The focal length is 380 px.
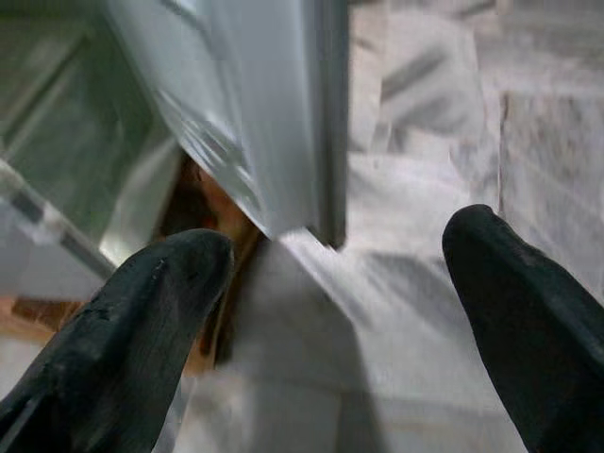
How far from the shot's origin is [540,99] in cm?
116.2

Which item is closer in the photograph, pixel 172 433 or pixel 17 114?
pixel 17 114

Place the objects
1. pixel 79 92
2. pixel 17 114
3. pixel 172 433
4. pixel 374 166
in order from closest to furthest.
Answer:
pixel 17 114
pixel 79 92
pixel 172 433
pixel 374 166

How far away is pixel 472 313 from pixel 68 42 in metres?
0.690

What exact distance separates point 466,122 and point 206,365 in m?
0.965

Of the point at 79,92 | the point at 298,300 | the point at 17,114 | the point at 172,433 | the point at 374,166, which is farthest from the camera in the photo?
the point at 374,166

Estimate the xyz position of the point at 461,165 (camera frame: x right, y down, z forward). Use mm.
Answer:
(434, -155, 1034)

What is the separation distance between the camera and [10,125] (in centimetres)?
49.3

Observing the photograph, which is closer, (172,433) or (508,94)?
(172,433)

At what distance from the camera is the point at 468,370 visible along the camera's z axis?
29.44 inches

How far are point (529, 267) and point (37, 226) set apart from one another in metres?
0.471

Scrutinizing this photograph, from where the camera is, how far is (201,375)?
2.531ft

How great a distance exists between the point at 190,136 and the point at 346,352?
1.699 feet

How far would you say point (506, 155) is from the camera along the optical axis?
104.5 cm

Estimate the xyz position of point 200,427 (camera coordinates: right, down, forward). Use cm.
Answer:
(-19.1, 38.5, 71.8)

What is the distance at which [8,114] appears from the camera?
49.6 centimetres

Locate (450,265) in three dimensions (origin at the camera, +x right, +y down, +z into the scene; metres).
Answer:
(0.040, 0.012, 0.104)

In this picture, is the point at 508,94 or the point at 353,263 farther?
the point at 508,94

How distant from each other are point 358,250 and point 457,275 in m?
0.816

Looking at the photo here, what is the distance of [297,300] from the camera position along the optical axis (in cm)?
85.4

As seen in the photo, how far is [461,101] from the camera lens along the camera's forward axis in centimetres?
117.5

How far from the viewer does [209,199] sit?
90.0cm

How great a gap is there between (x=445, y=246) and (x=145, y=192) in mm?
707
